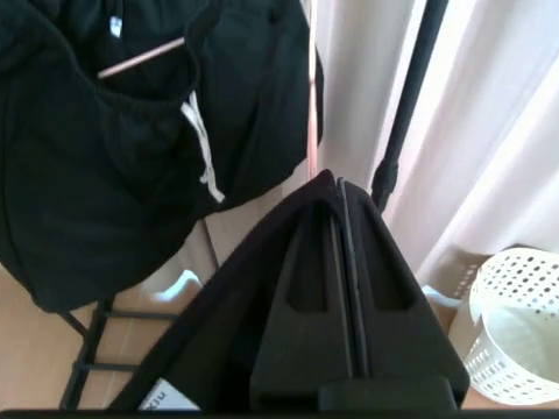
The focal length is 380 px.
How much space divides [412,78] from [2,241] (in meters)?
0.50

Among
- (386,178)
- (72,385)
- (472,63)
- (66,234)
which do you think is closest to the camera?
(66,234)

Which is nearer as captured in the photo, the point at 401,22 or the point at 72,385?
the point at 401,22

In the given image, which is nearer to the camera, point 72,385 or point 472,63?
point 472,63

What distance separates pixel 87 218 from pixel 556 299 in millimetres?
1284

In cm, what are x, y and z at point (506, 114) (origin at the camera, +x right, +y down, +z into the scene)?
(40.7, -17.0, 64.9)

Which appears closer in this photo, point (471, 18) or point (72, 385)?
point (471, 18)

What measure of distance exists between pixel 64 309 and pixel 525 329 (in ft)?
4.28

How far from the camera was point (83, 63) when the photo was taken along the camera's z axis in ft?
1.23

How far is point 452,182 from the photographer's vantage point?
81.7cm

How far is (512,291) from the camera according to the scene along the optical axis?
1190 millimetres

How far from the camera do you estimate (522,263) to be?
1.09 m

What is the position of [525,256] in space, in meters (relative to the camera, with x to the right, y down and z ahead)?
(0.728, 0.139, 1.063)

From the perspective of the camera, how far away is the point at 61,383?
116.7 cm

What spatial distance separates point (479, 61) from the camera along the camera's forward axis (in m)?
0.62

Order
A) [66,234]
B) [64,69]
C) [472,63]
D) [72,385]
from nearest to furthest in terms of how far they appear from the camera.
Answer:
[64,69] < [66,234] < [472,63] < [72,385]

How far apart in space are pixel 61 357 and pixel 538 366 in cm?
147.7

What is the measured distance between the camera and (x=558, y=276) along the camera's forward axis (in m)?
1.06

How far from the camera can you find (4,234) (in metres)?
0.45

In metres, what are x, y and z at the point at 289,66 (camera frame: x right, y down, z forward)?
(0.017, -0.211, 0.562)

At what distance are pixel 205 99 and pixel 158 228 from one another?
0.18 meters

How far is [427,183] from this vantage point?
873mm

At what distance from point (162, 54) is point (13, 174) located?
0.20 metres
